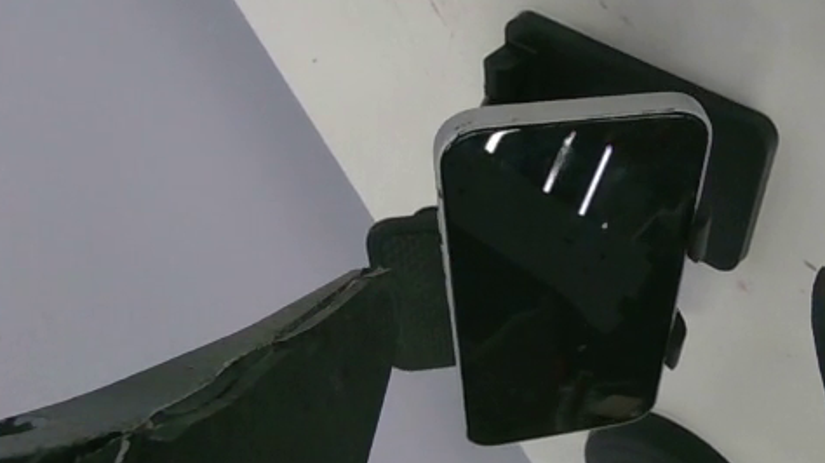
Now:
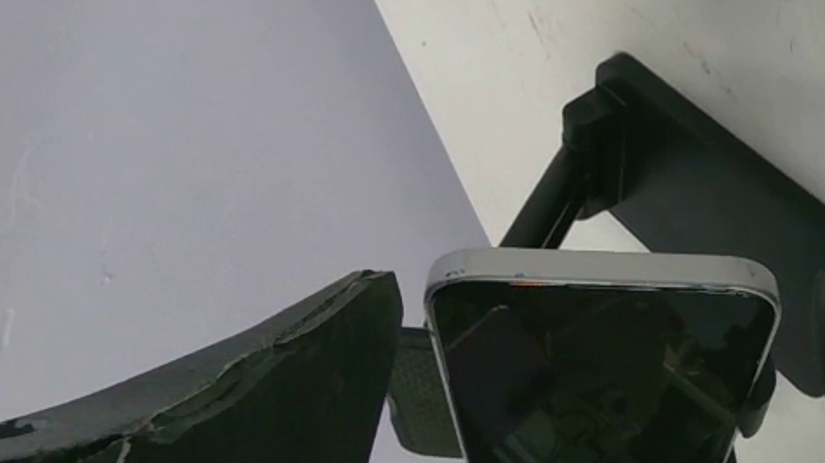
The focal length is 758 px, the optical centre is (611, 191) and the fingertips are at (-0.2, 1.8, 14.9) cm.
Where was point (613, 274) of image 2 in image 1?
[586, 112]
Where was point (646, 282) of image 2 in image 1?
[612, 114]
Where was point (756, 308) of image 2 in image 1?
[694, 132]
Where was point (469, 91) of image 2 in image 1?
[364, 94]
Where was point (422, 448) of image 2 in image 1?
[414, 362]
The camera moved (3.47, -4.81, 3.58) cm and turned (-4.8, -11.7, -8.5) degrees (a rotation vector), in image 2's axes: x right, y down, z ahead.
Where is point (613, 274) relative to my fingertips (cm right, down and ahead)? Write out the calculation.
Same point in image 1: (586, 112)
Lens distortion: small
With the camera's turn undone = (586, 112) rotated by (4.8, 11.7, 8.5) degrees = (760, 54)
Parallax in y = 54 − 274 = -220 px
Pixels from centre = 54 − 191 = -137 px
Depth = (focal length × move down − pixels from centre × move ahead) / parallax = (758 × (-4.81) − (-137) × 3.58) / (-220) = (-3645.98 − (-490.46)) / (-220) = -3155.52 / (-220) = 14.3 cm
Right of the camera = (x − centre x) × depth / focal length = (613 − 611) × 14.3 / 758 = 0.0 cm
Down from the camera = (y − centre y) × depth / focal length = (274 − 191) × 14.3 / 758 = 1.6 cm
From the fingertips = (right, down, depth) − fingertips = (0.0, 1.6, 14.3) − (-0.2, 1.8, 14.9) = (0.2, -0.2, -0.6) cm
Would closing now pinch that exact spot? yes
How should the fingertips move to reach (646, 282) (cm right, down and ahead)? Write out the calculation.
Same point in image 1: (612, 114)
Lens distortion: small
With the camera's turn undone = (612, 114) rotated by (4.8, 11.7, 8.5) degrees = (786, 59)
Parallax in y = 59 − 282 = -223 px
Pixels from centre = 59 − 191 = -132 px
Depth = (focal length × move down − pixels from centre × move ahead) / parallax = (758 × (-4.81) − (-132) × 3.58) / (-223) = (-3645.98 − (-472.56)) / (-223) = -3173.42 / (-223) = 14.2 cm
Right of the camera = (x − centre x) × depth / focal length = (646 − 611) × 14.2 / 758 = 0.7 cm
Down from the camera = (y − centre y) × depth / focal length = (282 − 191) × 14.2 / 758 = 1.7 cm
From the fingertips = (right, down, depth) − fingertips = (0.7, 1.7, 14.2) − (-0.2, 1.8, 14.9) = (0.9, -0.1, -0.7) cm
Would closing now pinch that exact spot? yes
